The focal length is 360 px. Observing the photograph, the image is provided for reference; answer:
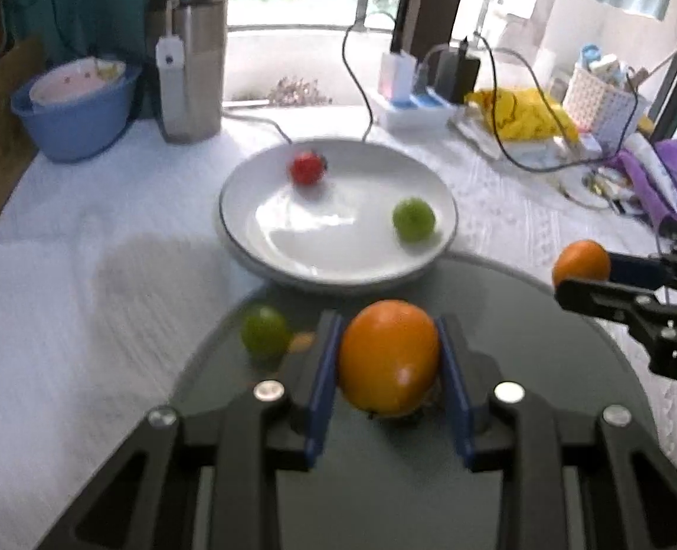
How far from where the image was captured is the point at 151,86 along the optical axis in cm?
33.9

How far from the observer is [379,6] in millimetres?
1573

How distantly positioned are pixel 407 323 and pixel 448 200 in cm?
19.1

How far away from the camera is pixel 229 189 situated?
260mm

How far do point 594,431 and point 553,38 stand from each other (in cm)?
237.6

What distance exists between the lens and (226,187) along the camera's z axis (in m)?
0.26

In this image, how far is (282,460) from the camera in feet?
0.24

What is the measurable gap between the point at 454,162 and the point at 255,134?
22.1 centimetres

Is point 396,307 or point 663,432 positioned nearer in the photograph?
point 396,307

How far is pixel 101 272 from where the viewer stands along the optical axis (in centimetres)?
23.0

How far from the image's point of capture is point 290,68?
5.227 ft

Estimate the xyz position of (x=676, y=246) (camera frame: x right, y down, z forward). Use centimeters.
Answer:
(20.8, -1.1, 15.2)

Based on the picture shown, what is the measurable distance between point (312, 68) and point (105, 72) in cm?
153.4

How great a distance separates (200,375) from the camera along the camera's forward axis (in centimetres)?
19.4

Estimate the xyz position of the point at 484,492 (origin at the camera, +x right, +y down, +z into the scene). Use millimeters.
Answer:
(73, 120, 157)

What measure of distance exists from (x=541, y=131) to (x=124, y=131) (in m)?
0.50

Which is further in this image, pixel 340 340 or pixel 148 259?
pixel 148 259

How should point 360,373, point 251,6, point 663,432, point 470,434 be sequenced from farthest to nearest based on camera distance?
point 251,6 → point 663,432 → point 360,373 → point 470,434

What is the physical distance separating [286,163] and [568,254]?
236mm

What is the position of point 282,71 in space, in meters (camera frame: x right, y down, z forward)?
(-0.309, -1.003, 1.593)

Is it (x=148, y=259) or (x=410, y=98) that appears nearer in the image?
(x=148, y=259)

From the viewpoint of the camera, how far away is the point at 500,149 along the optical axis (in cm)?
35.8

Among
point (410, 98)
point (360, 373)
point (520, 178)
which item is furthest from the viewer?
point (410, 98)
